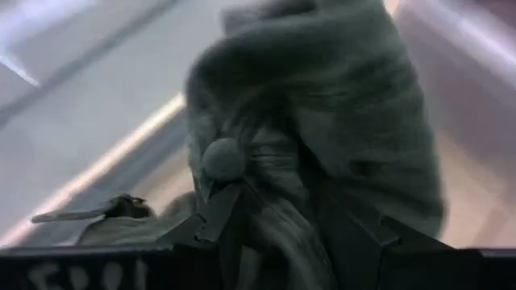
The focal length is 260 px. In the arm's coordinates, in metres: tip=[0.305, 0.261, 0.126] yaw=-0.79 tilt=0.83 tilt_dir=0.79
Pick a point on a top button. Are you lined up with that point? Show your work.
Top button: pixel (222, 158)
Spot straight below the gripper: (284, 193)
Error right in the picture ≈ -0.023 m
Error up in the picture ≈ 0.006 m
Picture right, in the arm's axes = (cos(yaw), sin(yaw)) = (cos(-0.79), sin(-0.79)) = (0.704, -0.710)
Picture up, in the arm's axes = (-sin(yaw), cos(yaw)) = (0.710, 0.704)
Move = error right × picture right + error up × picture up = -0.023 × (0.704, -0.710) + 0.006 × (0.710, 0.704) = (-0.012, 0.021) m
Target = tip + move = (0.305, 0.261) + (-0.012, 0.021) = (0.293, 0.282) m
Length of the move = √((-0.012)² + 0.021²) = 0.024 m
Lined up (within 0.02 m)? 0.024 ≥ 0.02, so no
